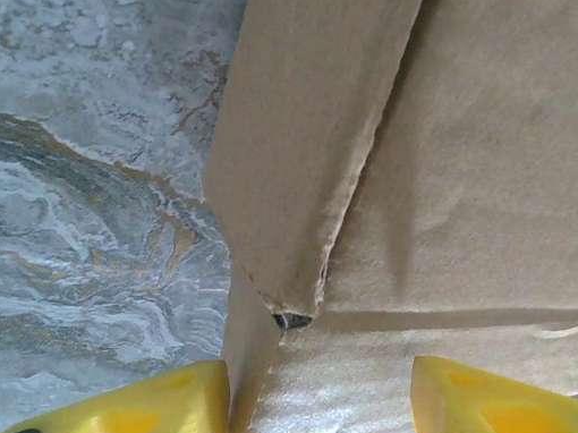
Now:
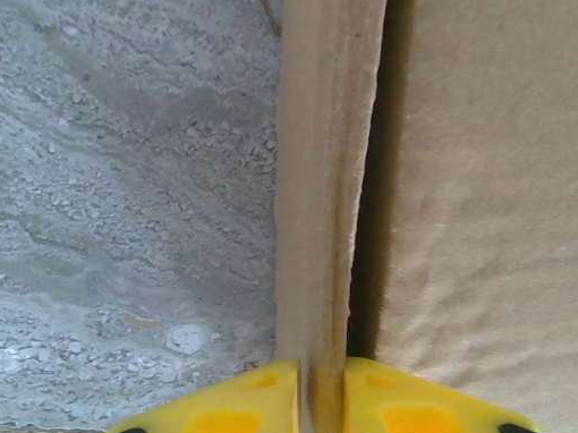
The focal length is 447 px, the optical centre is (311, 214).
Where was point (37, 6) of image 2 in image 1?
out of view
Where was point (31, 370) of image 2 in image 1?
out of view
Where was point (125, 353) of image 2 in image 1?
out of view
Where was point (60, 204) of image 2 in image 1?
out of view
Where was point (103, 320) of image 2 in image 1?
out of view
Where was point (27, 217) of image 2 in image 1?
out of view
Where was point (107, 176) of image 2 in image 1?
out of view
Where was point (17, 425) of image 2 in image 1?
out of view
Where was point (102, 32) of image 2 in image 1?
out of view
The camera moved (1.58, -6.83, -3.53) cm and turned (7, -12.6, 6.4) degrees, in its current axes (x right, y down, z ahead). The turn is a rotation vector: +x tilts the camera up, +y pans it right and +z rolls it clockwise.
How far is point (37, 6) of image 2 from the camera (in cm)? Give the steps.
Same point in image 1: out of view, so can't triangulate
Depth ≈ 9.3 cm
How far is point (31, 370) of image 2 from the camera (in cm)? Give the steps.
Same point in image 1: out of view, so can't triangulate
Depth ≈ 11.9 cm
